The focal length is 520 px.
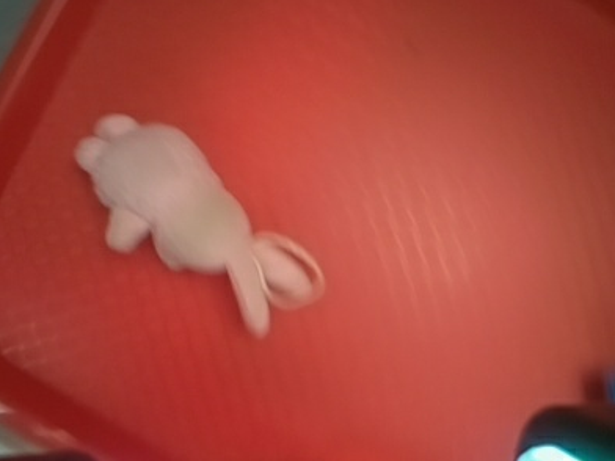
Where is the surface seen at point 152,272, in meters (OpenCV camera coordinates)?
(-0.069, 0.018, 0.233)

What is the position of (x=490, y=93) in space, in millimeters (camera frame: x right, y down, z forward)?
(84, -64, 241)

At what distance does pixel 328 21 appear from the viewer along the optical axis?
24.2 cm

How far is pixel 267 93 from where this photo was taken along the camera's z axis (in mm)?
239

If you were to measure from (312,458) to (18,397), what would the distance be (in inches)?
5.28

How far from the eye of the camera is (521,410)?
23.1 cm

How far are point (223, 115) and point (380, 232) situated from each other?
88 mm

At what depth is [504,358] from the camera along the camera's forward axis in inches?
9.16

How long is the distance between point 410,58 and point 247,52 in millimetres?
74

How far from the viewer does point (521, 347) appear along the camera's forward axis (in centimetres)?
23.3

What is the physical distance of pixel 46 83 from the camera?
0.766 feet

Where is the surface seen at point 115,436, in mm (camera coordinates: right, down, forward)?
(-87, 92, 225)

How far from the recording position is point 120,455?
21.9 centimetres

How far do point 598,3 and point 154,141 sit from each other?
21.4 cm

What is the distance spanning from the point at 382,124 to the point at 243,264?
8.9 cm

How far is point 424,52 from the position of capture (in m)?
0.242

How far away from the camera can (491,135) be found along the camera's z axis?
0.240 m

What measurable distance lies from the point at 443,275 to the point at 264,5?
14.7 centimetres
